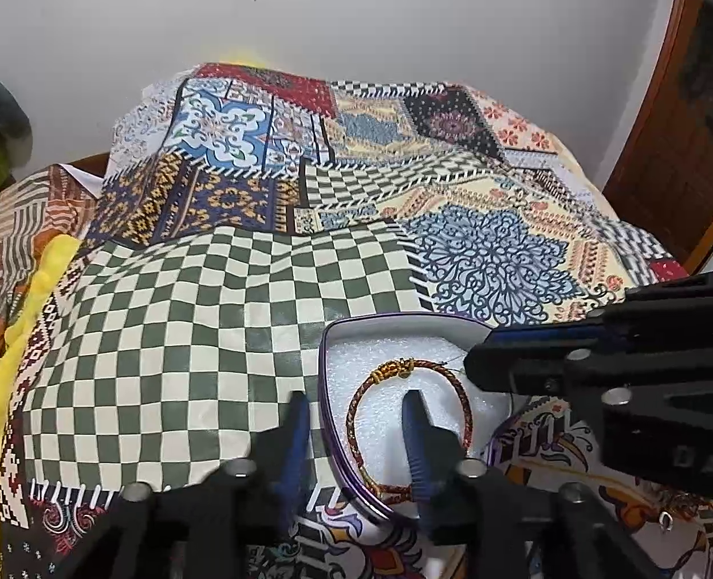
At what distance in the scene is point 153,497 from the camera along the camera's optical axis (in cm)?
5.8

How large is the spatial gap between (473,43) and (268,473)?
5.111 feet

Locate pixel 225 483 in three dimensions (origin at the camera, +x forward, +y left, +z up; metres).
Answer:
(0.066, 0.029, -0.042)

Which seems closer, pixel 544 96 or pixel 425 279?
pixel 425 279

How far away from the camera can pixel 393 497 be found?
12.0 centimetres

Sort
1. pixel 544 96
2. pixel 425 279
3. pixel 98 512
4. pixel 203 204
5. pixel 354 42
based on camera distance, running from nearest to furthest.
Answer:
pixel 98 512 → pixel 425 279 → pixel 203 204 → pixel 354 42 → pixel 544 96

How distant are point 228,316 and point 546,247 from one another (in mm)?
230

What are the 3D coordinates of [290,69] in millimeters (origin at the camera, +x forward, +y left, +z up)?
(1078, 238, 800)

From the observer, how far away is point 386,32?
3.432 ft

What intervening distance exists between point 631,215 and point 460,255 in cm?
204.1

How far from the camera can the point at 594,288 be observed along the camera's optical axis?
203 millimetres

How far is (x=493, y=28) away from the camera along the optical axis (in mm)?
1067

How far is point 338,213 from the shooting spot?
30.7 centimetres

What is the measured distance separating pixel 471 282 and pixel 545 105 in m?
1.708

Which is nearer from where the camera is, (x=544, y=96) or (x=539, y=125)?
(x=544, y=96)

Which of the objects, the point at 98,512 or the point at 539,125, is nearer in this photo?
the point at 98,512

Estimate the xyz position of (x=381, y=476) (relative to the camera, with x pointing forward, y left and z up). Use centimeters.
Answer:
(12.6, -1.0, -7.4)

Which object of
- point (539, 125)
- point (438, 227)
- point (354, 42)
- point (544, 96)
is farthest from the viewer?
point (539, 125)

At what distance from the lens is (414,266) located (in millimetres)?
220

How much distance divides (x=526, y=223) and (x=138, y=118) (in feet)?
1.543

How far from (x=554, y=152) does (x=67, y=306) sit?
74.4 cm

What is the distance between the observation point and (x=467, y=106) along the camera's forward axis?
1.987 feet

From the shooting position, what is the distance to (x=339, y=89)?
0.628 meters
